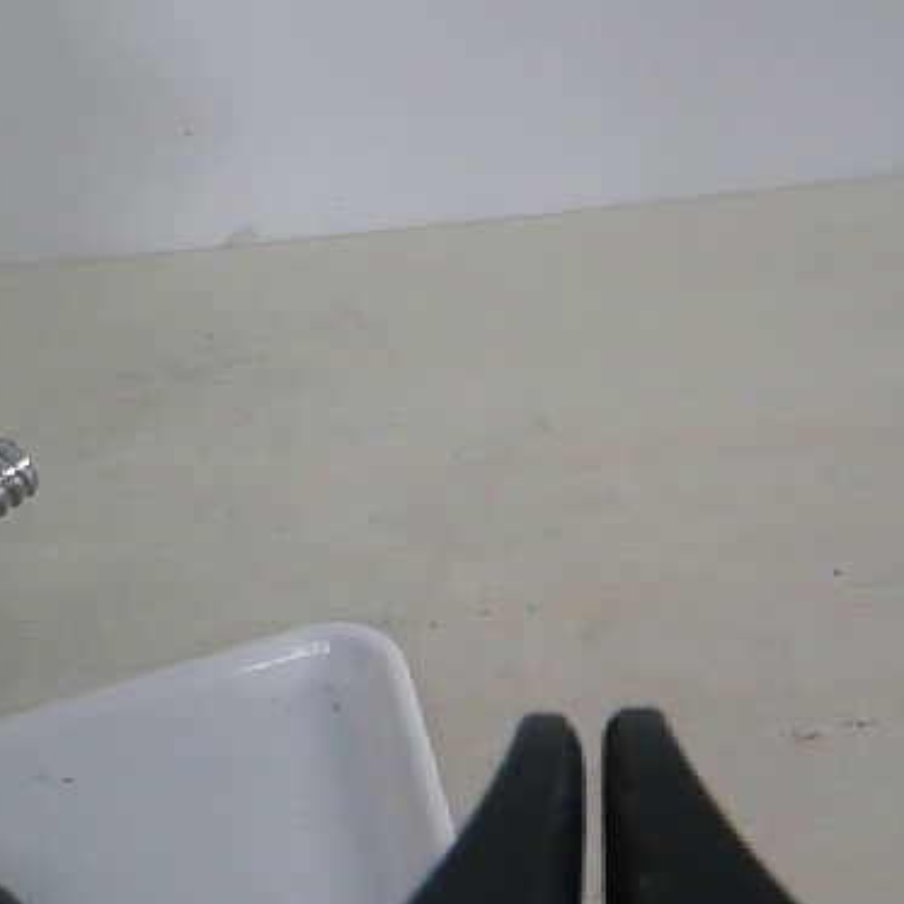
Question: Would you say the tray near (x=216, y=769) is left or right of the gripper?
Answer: left

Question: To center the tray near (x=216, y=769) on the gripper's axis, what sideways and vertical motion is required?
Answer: left 114 millimetres, down 136 millimetres

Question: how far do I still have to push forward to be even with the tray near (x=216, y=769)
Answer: 208 millimetres

